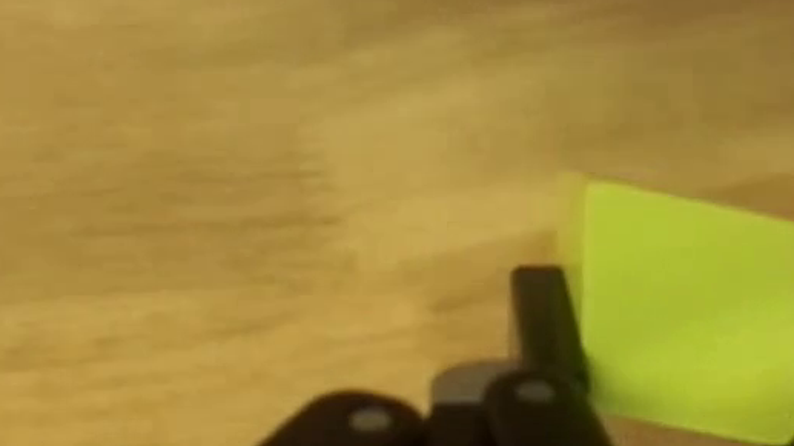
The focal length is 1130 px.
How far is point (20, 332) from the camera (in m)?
0.227
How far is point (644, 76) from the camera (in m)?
0.197
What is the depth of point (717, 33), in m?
0.194
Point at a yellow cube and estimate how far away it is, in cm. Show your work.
Position in the image: (691, 314)
Edges: (661, 425), (707, 202)
Apparent size = sqrt((707 - 661)^2 + (425 - 202)^2) = 228 px
Actual size: about 3.0 cm
Depth = focal length * actual size / apparent size = 1130 * 3.0 / 228 = 14.9 cm
